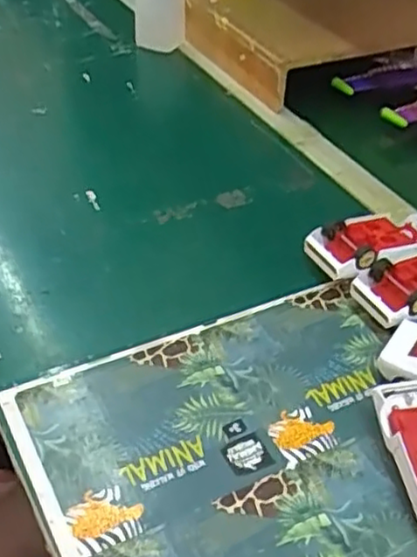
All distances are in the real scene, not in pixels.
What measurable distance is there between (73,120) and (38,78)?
0.307 ft

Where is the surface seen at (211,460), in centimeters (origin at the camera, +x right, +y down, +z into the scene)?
(0.2, 12.2, 44.7)

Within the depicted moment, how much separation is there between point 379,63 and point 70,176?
0.423 m

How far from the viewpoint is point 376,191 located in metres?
0.709

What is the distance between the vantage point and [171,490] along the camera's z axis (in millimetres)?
430

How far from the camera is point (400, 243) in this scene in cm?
59.6

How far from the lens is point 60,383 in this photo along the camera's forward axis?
0.495 m

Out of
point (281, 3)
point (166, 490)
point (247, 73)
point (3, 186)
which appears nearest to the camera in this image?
point (166, 490)

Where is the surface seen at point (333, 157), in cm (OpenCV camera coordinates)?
(13.6, -13.0, 74.6)

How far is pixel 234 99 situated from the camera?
0.843m

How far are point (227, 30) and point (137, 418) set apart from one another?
0.553 metres

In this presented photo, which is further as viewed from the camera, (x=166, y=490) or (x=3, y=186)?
(x=3, y=186)

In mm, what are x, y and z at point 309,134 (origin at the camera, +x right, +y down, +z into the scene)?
(116, -164, 793)

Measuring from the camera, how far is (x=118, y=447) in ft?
1.487

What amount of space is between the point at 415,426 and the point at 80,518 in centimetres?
22.5

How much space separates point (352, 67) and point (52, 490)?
2.119ft

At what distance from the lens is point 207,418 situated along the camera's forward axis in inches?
18.65

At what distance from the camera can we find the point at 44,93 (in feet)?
2.771

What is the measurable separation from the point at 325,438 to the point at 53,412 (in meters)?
0.191

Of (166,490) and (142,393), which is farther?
(142,393)

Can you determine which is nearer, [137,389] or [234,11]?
[137,389]

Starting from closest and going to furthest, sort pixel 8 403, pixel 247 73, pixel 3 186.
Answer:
pixel 8 403 < pixel 3 186 < pixel 247 73

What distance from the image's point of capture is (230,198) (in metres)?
0.682
